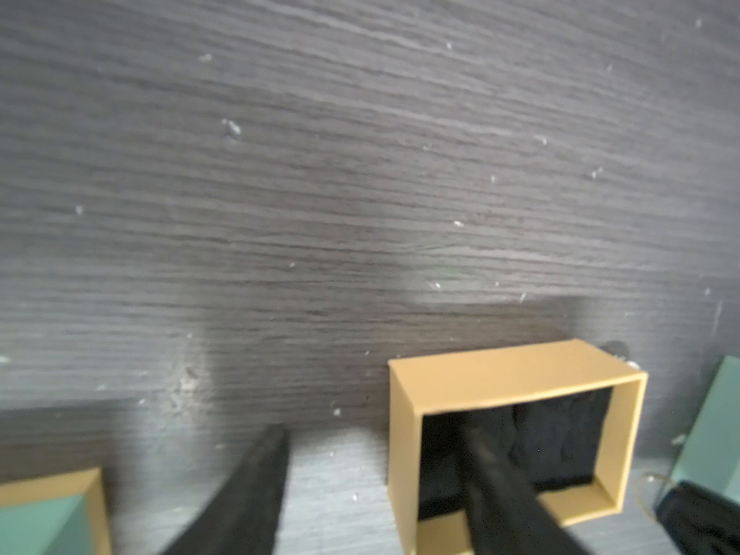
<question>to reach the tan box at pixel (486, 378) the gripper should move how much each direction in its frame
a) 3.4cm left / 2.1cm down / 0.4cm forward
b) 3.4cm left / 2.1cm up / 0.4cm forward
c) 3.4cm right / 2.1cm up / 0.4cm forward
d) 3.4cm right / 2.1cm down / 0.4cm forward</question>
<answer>c</answer>
